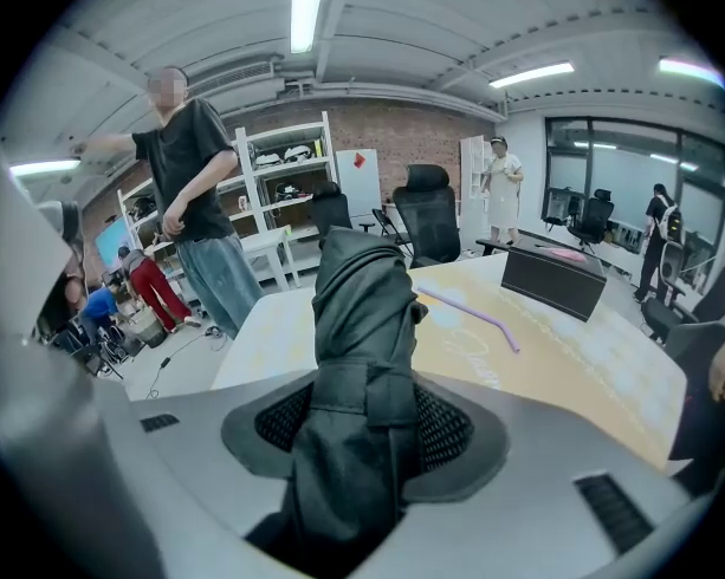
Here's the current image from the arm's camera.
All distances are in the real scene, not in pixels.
- Report the point-to-point distance between the point at [451, 359] and the point at [486, 156].
- 393.6 cm
- The point at [486, 156] or the point at [427, 304], which one's closer?
- the point at [427, 304]
- Quick one: the point at [451, 359] or the point at [392, 184], which is farther out from the camera?
- the point at [392, 184]
- how far the point at [267, 145] from the point at [428, 347]
- 296.9 cm
- Does the point at [267, 145] fall at a range of less than 80 cm from the camera?
- nope
